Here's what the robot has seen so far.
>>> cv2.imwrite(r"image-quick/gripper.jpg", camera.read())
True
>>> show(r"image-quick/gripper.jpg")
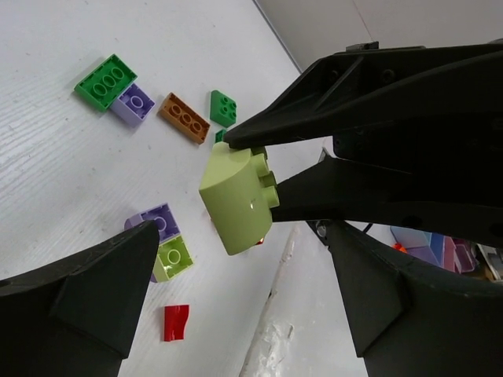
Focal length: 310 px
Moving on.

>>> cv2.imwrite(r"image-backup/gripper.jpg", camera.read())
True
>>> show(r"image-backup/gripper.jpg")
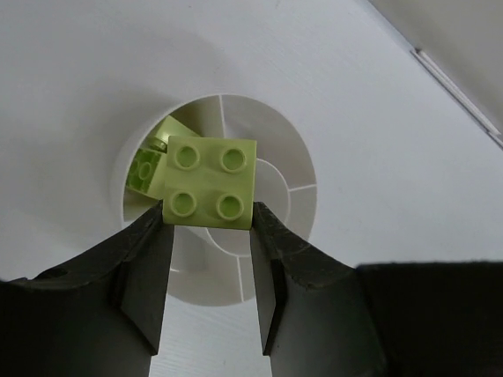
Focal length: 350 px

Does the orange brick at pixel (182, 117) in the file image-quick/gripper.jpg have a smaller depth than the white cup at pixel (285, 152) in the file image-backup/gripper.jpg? No.
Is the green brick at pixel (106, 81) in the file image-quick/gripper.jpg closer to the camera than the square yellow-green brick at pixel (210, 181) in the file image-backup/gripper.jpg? No.
